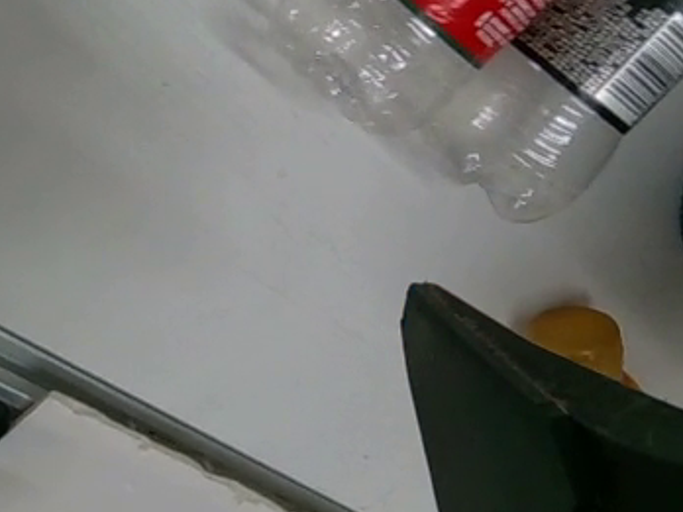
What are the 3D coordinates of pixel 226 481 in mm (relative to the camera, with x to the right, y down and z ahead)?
(-62, 120, 414)

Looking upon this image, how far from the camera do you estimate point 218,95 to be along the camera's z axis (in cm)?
28.0

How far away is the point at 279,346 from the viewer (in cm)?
36.8

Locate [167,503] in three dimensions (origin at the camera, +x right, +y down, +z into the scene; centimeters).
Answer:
(-9.3, 13.3, 41.2)

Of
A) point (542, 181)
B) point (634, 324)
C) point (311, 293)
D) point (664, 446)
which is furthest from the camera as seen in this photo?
point (634, 324)

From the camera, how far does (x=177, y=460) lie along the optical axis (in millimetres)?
392

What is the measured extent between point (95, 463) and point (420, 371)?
28.6 centimetres

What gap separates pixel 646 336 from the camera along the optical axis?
42.6 cm

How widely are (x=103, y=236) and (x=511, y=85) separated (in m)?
0.165

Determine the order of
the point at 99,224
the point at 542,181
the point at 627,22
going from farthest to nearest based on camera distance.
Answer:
the point at 99,224, the point at 542,181, the point at 627,22

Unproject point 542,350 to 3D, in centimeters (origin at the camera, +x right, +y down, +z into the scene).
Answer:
(2.7, 1.3, 11.1)

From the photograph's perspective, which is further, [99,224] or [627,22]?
[99,224]

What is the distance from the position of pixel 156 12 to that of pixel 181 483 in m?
0.253

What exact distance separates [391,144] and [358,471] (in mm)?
208

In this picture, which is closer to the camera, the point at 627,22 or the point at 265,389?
the point at 627,22

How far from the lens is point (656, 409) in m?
0.094

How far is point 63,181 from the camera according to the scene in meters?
0.285

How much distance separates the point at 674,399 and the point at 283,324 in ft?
0.780

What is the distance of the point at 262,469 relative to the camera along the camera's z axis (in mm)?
423

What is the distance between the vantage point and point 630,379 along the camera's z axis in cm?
43.6

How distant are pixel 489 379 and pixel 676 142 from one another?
27.7 centimetres

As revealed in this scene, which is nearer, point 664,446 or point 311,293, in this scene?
point 664,446

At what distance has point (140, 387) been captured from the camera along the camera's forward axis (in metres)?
0.362
